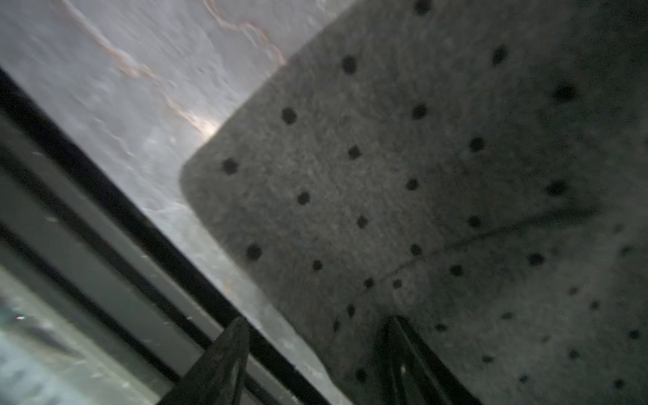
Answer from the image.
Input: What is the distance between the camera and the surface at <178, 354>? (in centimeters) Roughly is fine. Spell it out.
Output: eleven centimetres
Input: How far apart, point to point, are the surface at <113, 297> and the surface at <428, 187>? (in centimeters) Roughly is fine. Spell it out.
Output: fourteen centimetres
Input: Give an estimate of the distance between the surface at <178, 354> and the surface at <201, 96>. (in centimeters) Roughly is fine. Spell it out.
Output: eleven centimetres
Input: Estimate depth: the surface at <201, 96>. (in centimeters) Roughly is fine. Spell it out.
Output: nine centimetres
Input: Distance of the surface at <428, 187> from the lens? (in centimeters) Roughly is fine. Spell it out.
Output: eight centimetres
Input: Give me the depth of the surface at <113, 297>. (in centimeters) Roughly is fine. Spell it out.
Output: eleven centimetres
